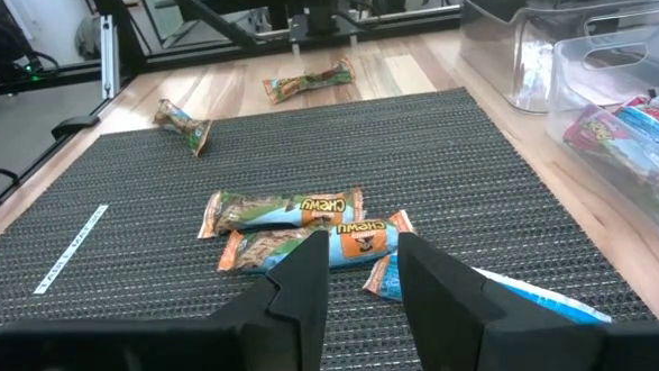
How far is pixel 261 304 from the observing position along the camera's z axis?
0.211 feet

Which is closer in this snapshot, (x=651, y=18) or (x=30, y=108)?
(x=651, y=18)

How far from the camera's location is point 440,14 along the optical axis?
0.700 metres

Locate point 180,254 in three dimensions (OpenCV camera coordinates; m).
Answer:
(-0.118, 0.054, 0.289)

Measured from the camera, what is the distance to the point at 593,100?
13.59 inches

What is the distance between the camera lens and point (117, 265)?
0.287 metres

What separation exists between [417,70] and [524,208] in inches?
12.58

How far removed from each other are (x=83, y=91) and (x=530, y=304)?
0.810 metres

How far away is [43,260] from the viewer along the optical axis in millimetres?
304

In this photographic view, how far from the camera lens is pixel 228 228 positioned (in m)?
0.289

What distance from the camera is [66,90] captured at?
0.689 meters

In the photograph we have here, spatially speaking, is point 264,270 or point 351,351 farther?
point 264,270

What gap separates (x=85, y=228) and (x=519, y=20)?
0.450m

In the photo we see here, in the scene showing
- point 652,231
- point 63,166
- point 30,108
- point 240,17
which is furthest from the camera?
point 240,17

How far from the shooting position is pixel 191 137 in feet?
1.380

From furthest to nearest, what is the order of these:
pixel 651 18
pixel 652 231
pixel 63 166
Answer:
pixel 63 166
pixel 651 18
pixel 652 231

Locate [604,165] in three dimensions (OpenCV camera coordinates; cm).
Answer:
(22.1, -1.6, 29.0)

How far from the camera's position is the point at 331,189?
1.087ft

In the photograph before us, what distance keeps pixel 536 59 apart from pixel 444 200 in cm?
19.4

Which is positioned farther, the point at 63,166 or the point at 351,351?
the point at 63,166

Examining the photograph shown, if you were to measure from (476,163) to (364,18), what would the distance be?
1.625 feet

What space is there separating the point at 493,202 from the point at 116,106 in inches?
22.72

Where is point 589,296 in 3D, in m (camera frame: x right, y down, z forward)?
(0.155, 0.066, 0.215)
